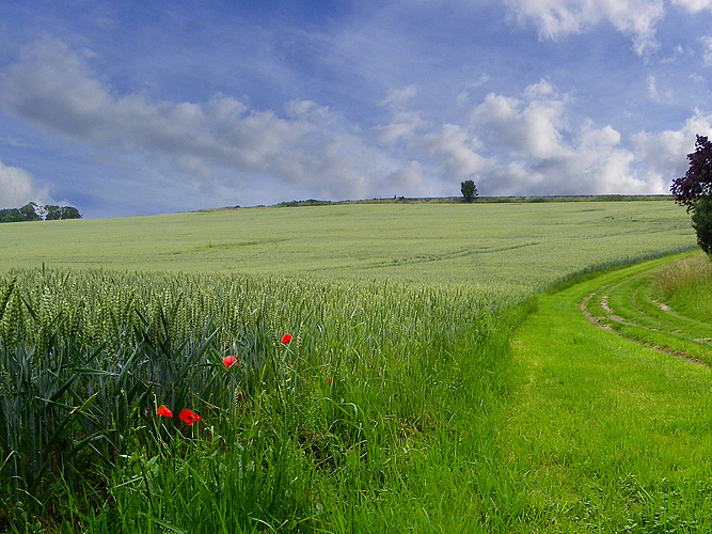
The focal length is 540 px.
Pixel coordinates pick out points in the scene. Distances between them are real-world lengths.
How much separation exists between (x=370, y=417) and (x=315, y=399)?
497mm

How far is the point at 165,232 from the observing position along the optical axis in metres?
43.7

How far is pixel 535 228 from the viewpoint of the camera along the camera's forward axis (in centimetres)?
3998

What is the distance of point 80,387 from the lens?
3.27 m

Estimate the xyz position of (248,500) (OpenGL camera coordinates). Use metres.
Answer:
(-0.52, -1.13, -2.64)

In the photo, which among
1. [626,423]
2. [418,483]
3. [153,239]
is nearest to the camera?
[418,483]

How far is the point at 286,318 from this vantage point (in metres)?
5.53

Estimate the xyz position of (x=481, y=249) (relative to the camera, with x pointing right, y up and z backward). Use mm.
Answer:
(7026, 979, -29768)

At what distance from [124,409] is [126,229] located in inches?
1902

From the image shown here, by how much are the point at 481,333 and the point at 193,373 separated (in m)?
4.59

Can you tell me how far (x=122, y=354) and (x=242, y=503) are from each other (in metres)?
1.30

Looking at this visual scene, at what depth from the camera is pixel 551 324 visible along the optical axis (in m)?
11.0

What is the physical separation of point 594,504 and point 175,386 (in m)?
2.66

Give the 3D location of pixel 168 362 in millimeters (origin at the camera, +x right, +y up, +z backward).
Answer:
(-1194, -609, -3471)

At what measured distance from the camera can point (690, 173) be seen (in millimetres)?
25479

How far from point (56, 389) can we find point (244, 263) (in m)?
21.0

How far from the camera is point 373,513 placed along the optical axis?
269cm

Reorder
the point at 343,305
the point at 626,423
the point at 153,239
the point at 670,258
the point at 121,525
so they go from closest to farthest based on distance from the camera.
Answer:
the point at 121,525, the point at 626,423, the point at 343,305, the point at 670,258, the point at 153,239

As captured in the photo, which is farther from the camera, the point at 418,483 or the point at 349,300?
the point at 349,300

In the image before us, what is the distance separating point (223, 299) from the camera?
5.91 meters

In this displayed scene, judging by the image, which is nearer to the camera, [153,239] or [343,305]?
[343,305]

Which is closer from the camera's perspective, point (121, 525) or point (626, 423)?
point (121, 525)

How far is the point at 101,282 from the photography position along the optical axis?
1027cm
